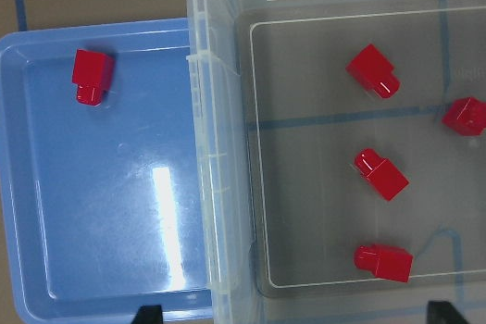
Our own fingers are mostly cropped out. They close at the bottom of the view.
**what's the side-to-side gap from the fingers to the blue tray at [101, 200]
(Unit: inches) Roughly is fine.**
Left by 8 inches.

**how far do the fingers have to go forward to get to the blue tray
(Unit: inches) Roughly is fine.**
13 inches.

